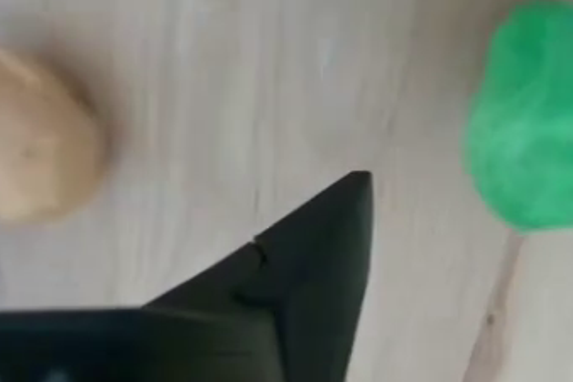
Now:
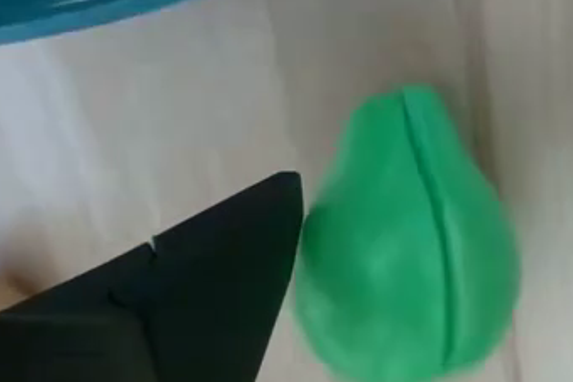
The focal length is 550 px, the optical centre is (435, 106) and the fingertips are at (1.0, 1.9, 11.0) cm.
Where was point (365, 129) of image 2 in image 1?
[519, 34]
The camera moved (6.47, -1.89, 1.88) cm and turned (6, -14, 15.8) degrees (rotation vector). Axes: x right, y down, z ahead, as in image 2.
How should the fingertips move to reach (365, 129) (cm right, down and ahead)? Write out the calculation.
Match in image 1: (519, 34)
Lens distortion: small
Without the rotation = (519, 34) rotated by (-6, 14, -15.8) degrees = (645, 48)
Disparity in x = 645 − 365 = 280 px
Pixels from centre = 645 − 435 = 210 px
Depth = (focal length × move right − pixels from centre × move ahead) / disparity = (550 × 6.47 − 210 × 1.88) / 280 = (3558.5 − 394.8) / 280 = 3163.7 / 280 = 11.3 cm
Right of the camera = (x − centre x) × depth / focal length = (365 − 435) × 11.3 / 550 = -1.4 cm
Down from the camera = (y − centre y) × depth / focal length = (129 − 106) × 11.3 / 550 = 0.5 cm
From the fingertips = (right, down, depth) − fingertips = (-1.4, 0.5, 11.3) − (1.0, 1.9, 11.0) = (-2.4, -1.4, 0.3) cm
Between the fingers? maybe
